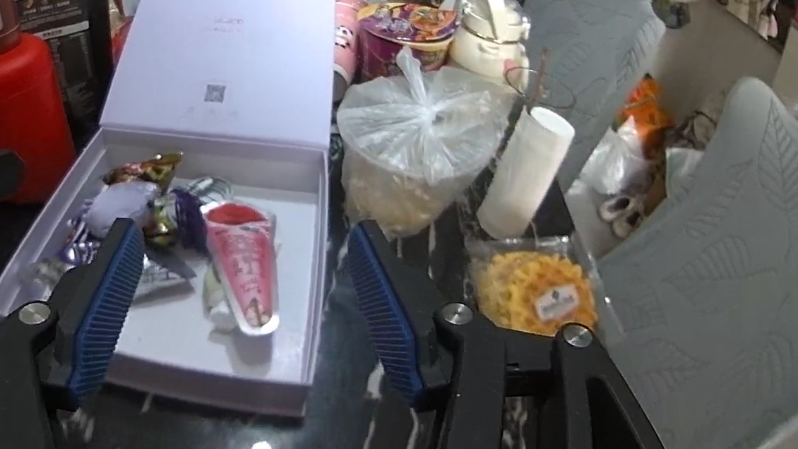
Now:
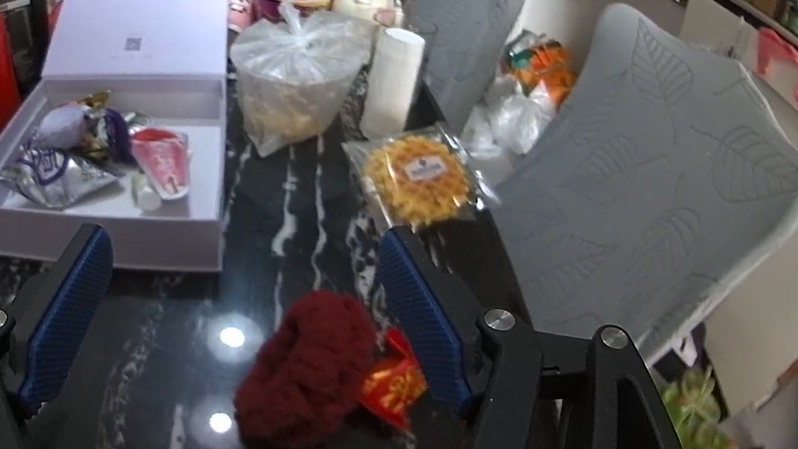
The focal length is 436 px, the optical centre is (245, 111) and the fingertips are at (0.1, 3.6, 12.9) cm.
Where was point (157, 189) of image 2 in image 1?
[235, 313]
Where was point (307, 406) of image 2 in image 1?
out of view
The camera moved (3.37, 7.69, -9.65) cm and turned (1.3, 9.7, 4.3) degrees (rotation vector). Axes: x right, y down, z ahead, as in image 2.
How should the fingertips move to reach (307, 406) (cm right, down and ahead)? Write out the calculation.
Match in image 1: out of view, so can't triangulate
Estimated depth ≈ 19.4 cm
Right of the camera ≈ 3.3 cm
Down from the camera ≈ 15.9 cm
From the fingertips = (right, down, depth) - fingertips = (3.3, 15.9, 19.4) - (0.1, 3.6, 12.9) = (3.2, 12.3, 6.5) cm
Between the fingers? no
